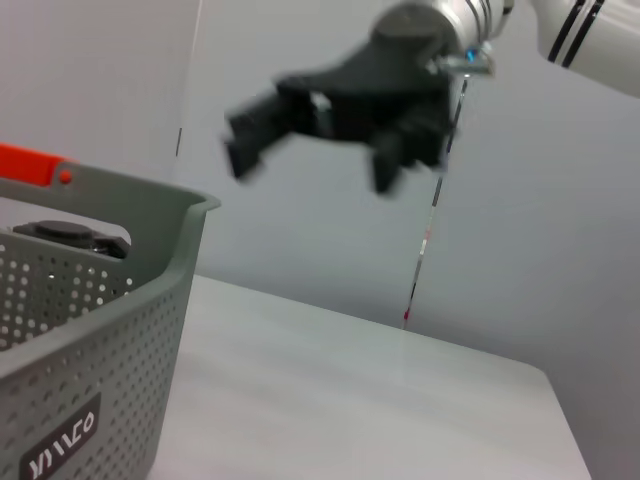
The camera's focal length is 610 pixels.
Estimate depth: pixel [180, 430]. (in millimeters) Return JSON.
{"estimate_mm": 482}
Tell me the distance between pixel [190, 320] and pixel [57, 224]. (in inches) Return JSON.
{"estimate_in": 8.7}
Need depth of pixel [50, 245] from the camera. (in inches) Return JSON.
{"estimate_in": 17.7}
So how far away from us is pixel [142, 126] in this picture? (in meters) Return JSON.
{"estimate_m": 0.915}
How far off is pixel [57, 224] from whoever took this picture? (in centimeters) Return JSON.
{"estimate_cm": 54.2}
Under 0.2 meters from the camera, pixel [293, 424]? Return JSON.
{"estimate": false}
